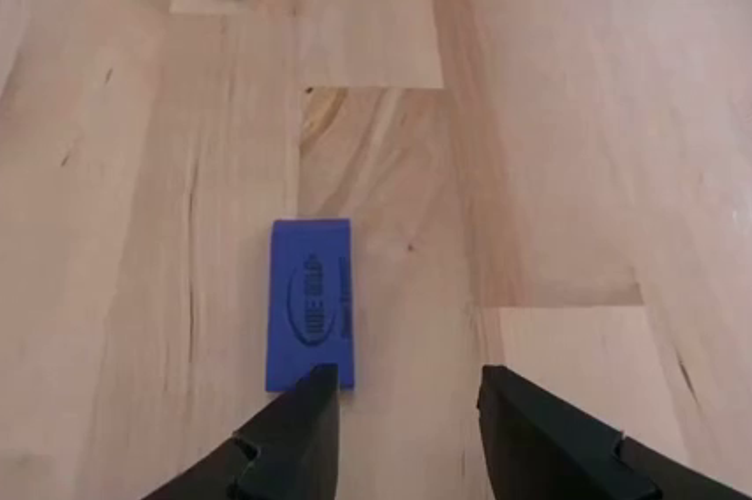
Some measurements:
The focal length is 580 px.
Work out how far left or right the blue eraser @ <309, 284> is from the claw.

left: 2.4 cm

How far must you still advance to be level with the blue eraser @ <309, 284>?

3.8 cm

